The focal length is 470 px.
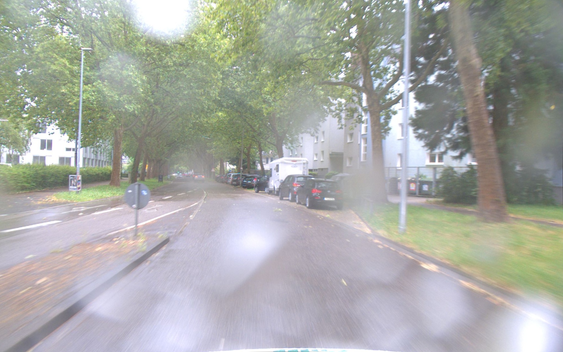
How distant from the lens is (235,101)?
51.1m

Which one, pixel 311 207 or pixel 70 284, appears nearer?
pixel 70 284

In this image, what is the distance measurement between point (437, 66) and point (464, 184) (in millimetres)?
6816

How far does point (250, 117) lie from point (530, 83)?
35.3 m

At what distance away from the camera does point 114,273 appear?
22.1ft

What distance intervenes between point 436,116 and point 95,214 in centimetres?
1888

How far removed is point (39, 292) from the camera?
5.38 meters

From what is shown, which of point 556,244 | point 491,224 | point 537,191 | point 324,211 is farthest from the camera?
point 537,191

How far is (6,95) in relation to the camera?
32.7m

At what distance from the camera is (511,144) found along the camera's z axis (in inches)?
859

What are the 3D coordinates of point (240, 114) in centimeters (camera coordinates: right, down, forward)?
(-447, -648, 5255)

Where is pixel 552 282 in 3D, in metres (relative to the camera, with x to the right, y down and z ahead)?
(3.58, 1.34, 6.24)

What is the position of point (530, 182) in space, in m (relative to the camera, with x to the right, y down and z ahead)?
(12.78, 0.31, 24.22)

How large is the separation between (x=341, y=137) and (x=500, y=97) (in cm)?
4556

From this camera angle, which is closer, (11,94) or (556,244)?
(556,244)

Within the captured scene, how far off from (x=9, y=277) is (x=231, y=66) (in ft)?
52.4

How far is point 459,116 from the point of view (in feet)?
96.9

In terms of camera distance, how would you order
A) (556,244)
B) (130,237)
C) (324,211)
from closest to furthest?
(556,244)
(130,237)
(324,211)

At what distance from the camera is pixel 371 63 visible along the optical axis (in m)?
23.3

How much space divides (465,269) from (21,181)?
1203 inches

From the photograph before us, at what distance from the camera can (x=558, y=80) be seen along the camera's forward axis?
23.3 meters

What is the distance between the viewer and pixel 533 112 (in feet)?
71.6

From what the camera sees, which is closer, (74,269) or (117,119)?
(74,269)
